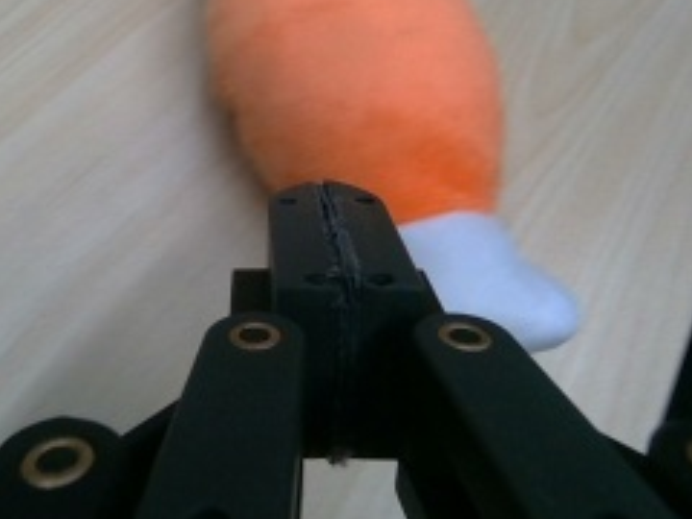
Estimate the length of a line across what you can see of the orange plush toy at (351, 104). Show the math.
Real span ~ 6.9 cm
Endpoints: (241, 140), (494, 59)
Span in pixels = sqrt((494 - 241)**2 + (140 - 59)**2) = 266 px
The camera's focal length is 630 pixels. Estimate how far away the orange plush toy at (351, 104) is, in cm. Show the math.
Depth = focal length * real span / span in pixels = 630 * 6.9 / 266 = 16.3 cm
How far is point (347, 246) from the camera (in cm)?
9.0
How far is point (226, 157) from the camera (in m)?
0.185
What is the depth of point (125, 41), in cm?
19.9
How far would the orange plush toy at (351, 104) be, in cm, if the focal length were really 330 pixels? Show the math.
Depth = focal length * real span / span in pixels = 330 * 6.9 / 266 = 8.6 cm
